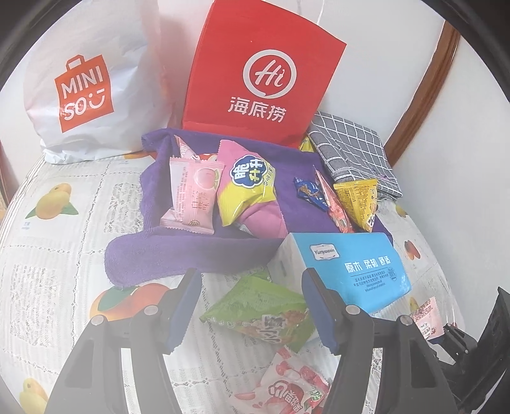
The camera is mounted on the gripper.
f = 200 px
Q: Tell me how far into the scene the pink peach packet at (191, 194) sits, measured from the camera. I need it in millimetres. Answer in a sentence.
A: That's 171 mm.
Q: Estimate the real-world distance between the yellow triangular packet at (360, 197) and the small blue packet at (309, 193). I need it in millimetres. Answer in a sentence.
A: They're about 80 mm apart.
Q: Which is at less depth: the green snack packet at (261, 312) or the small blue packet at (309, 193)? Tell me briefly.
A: Looks like the green snack packet.
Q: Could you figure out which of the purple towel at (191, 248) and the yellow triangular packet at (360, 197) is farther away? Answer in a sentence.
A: The yellow triangular packet is farther.
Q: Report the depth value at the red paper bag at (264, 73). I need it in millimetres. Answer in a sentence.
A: It's about 230 mm away.
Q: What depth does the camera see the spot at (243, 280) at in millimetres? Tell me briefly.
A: Looks like 141 mm.
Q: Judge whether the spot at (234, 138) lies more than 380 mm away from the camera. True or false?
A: false
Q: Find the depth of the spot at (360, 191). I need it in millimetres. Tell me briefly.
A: Roughly 249 mm from the viewpoint.
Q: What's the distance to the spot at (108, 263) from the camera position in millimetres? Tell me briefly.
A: About 126 mm from the camera.
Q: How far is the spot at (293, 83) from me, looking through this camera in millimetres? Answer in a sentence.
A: The depth is 251 mm.
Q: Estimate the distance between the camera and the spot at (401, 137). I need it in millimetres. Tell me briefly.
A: 507 mm or so.
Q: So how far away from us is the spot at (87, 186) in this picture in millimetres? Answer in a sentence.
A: It's 184 mm away.
